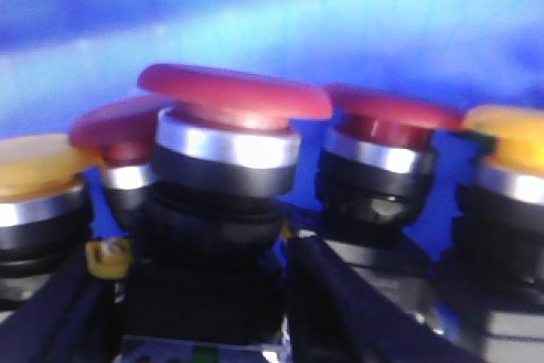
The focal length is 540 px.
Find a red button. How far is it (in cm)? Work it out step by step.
Pixel: (377, 117)
Edges: (384, 144), (395, 96)
Apparent span = √((395 − 384)² + (144 − 96)²) = 49 px
Real span ≈ 1.2 cm
Distance = focal length × real span ÷ apparent span = 540 × 1.2 ÷ 49 = 13.2 cm
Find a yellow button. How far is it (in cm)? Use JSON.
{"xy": [34, 163], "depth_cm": 13.0}
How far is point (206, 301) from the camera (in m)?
0.10
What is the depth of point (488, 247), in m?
0.12
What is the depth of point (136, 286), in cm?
10.4
